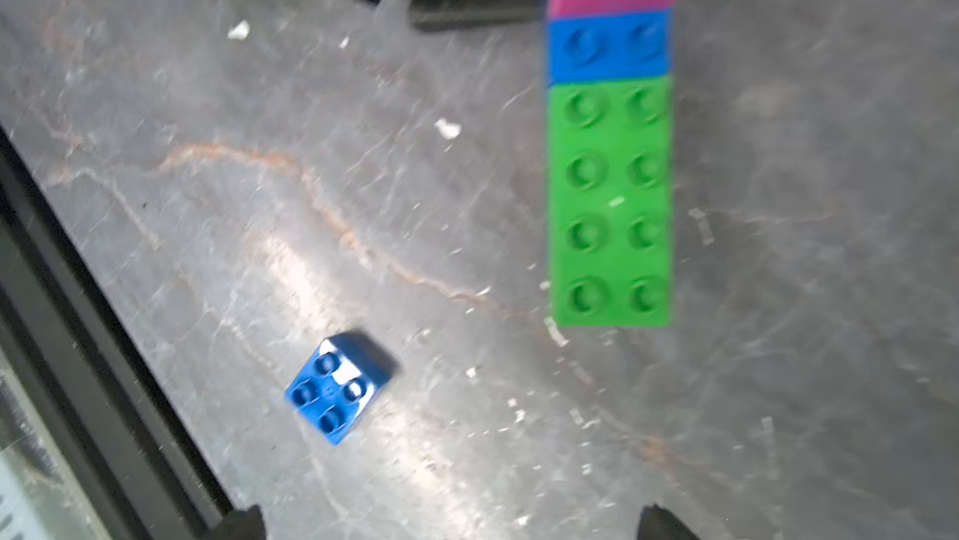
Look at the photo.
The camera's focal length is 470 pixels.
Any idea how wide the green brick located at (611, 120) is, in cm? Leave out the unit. 3
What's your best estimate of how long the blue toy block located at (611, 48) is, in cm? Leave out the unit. 3
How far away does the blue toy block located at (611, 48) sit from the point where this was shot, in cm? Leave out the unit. 12
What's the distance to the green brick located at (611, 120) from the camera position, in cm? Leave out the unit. 13
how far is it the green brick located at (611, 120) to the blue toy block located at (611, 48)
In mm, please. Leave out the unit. 18
